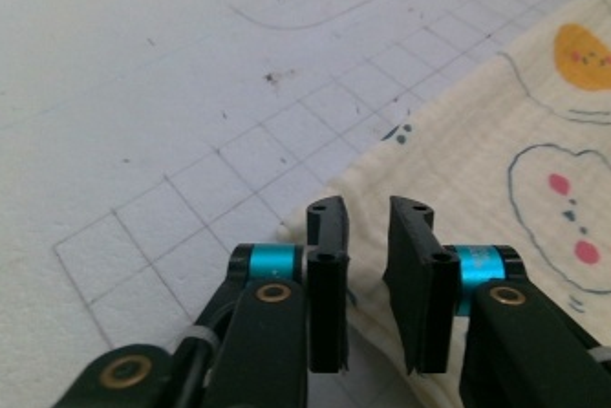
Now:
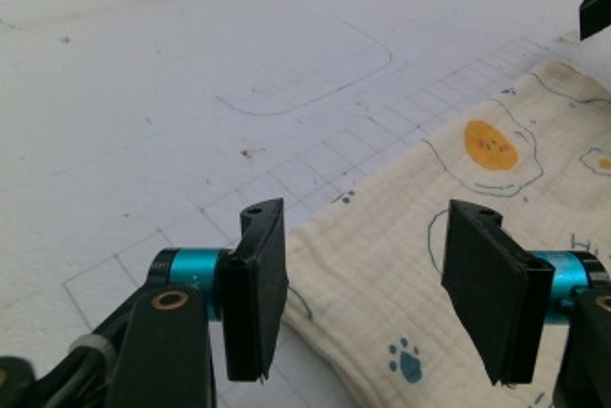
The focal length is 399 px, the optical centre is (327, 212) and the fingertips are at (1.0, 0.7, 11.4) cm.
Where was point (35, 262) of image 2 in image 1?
[20, 222]
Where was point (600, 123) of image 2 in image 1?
out of view
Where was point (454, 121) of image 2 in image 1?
[540, 26]
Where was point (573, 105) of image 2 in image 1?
out of view
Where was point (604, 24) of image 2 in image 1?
out of view
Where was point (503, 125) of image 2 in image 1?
[606, 29]
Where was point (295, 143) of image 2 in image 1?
[331, 63]
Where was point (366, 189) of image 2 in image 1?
[426, 122]
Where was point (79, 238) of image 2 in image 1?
[71, 191]
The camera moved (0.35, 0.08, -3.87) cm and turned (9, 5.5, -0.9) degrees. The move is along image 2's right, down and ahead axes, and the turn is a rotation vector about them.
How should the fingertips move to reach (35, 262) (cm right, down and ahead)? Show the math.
Match in image 1: (20, 222)
Lens distortion: small
With the camera's turn undone = (20, 222) rotated by (-9, -5.5, 0.9) degrees = (-53, 283)
Parallax in x = -53 - 35 = -88 px
Pixels from centre = -53 - 327 = -380 px
Depth = (focal length × move right - pixels from centre × move ahead) / parallax = (399 × 0.35 - (-380) × (-3.87)) / (-88) = (139.65 - 1470.6) / (-88) = -1330.95 / (-88) = 15.1 cm
Right of the camera = (x - centre x) × depth / focal length = (35 - 327) × 15.1 / 399 = -11.1 cm
Down from the camera = (y - centre y) × depth / focal length = (262 - 212) × 15.1 / 399 = 1.9 cm
Offset = (right, down, depth) - fingertips = (-11.1, 1.9, 15.1) - (1.0, 0.7, 11.4) = (-12.1, 1.2, 3.7) cm
Between the fingers? no
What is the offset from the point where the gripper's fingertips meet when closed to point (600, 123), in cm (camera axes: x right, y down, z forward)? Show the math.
Match in image 1: out of view, so can't triangulate
Estimated depth ≈ 27.1 cm
Right of the camera ≈ 18.8 cm
Down from the camera ≈ -6.1 cm
Offset = (right, down, depth) - fingertips = (18.8, -6.1, 27.1) - (1.0, 0.7, 11.4) = (17.8, -6.8, 15.7) cm
Between the fingers? no
